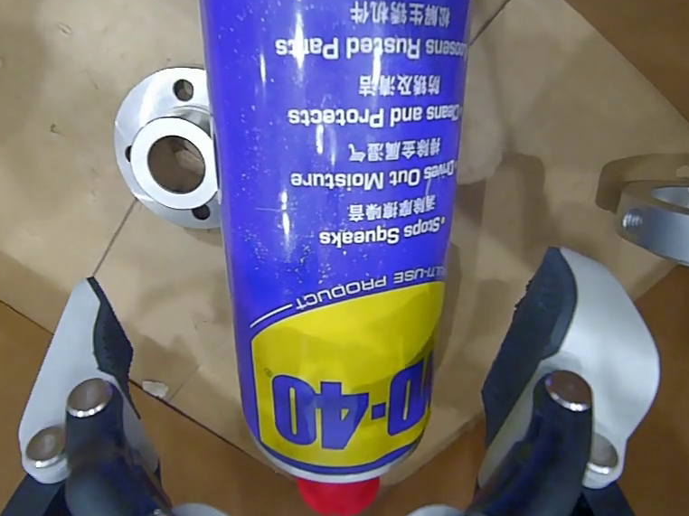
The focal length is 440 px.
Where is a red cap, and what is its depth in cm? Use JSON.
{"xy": [344, 501], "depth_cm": 14.0}
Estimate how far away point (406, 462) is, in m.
0.212
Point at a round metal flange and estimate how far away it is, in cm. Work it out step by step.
Position in the image: (164, 145)
Endpoints: (157, 71), (172, 221)
Span in the image = sqrt((172 - 157)**2 + (221 - 71)**2) = 151 px
True span ~ 5.3 cm
Depth = focal length * true span / span in the image = 440 * 5.3 / 151 = 15.4 cm
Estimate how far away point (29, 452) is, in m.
0.075
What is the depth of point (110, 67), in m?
0.149
